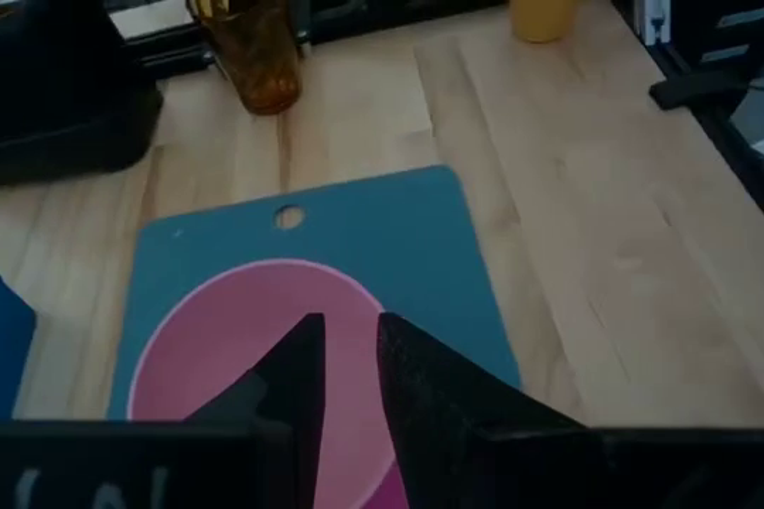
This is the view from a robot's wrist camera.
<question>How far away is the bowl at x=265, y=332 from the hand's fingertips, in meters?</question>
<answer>Estimated at 0.205 m.</answer>
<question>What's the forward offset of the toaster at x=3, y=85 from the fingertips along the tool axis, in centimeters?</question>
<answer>Close to 32.7 cm.</answer>
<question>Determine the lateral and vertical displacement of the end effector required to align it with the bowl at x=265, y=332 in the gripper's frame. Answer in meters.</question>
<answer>Go 0.045 m left and 0.096 m down.</answer>
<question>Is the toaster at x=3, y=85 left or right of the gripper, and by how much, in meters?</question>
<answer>Estimate: 0.286 m left.</answer>
